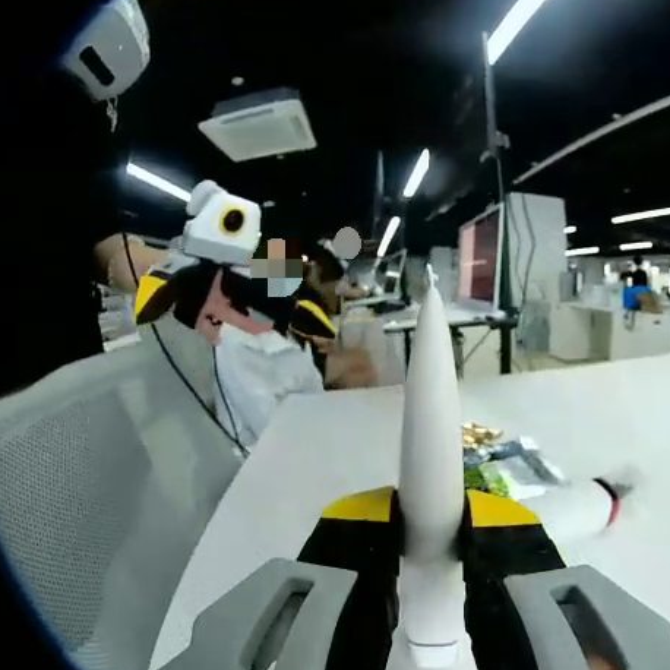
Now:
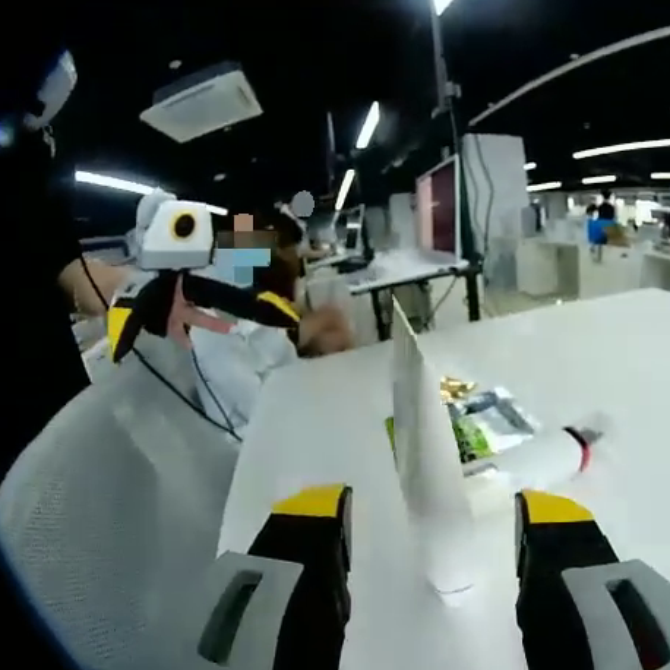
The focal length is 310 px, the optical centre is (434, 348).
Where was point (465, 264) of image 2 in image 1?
[502, 314]
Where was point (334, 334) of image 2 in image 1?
[361, 375]
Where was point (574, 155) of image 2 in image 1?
[612, 220]
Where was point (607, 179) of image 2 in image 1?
[644, 245]
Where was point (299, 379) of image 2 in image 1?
[317, 407]
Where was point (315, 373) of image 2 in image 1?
[334, 403]
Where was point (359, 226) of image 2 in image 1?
[398, 274]
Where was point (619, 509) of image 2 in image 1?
[645, 567]
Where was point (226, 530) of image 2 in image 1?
[209, 534]
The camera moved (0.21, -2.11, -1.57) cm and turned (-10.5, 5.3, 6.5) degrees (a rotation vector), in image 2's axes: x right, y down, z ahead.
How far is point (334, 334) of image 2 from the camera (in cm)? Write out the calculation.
In image 1: (361, 375)
Lens distortion: small
Without the rotation = (361, 375) rotated by (10.5, -5.3, -6.5) degrees = (330, 328)
Parallax in y = 328 − 334 = -6 px, too small to triangulate
Depth by eye ≈ 171.3 cm
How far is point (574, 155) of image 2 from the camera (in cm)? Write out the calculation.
In image 1: (612, 220)
Lens distortion: too large to triangulate
Depth by eye ≈ 433.9 cm
